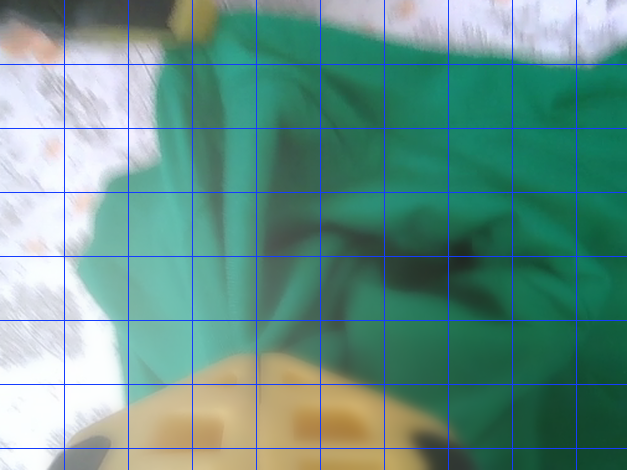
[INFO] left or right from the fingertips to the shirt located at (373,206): right
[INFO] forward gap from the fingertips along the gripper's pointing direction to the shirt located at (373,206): 10.5 cm
